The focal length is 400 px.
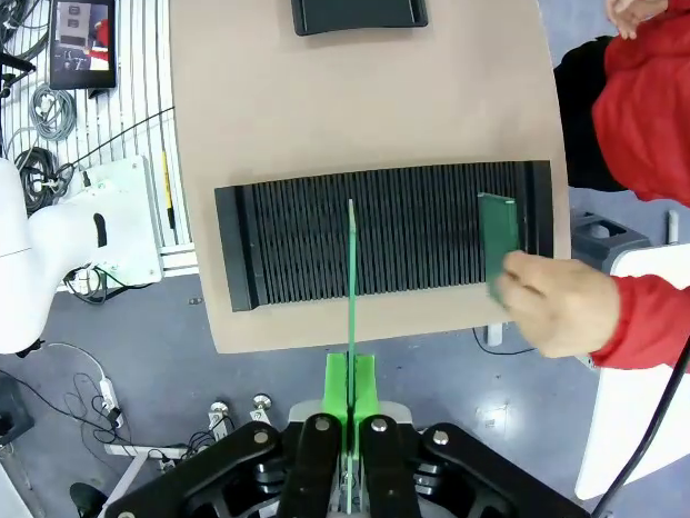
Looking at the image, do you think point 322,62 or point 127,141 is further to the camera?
point 127,141

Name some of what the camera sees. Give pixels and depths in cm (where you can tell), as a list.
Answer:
- slotted rack (377, 246): 56.9 cm
- thin green BCB (351, 281)

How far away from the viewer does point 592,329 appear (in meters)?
0.284

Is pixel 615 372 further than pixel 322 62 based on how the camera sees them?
Yes

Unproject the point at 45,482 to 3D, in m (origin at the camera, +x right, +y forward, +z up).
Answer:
(-2.016, 1.820, -1.478)

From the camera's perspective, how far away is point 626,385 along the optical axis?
0.656 m

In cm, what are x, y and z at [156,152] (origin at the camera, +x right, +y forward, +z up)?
(-36.1, 69.1, 20.4)

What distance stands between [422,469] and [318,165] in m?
0.509

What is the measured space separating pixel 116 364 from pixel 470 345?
1591 millimetres

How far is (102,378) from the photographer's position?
1610mm

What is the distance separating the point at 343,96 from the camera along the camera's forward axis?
546 mm

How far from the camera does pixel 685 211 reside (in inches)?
57.26

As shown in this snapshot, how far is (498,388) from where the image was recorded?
1616 millimetres

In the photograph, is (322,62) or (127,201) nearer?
(322,62)

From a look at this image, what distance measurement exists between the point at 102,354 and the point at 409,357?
139.9cm

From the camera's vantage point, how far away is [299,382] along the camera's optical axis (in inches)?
63.26

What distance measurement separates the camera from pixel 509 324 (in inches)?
61.28

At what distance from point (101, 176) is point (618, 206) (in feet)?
6.057
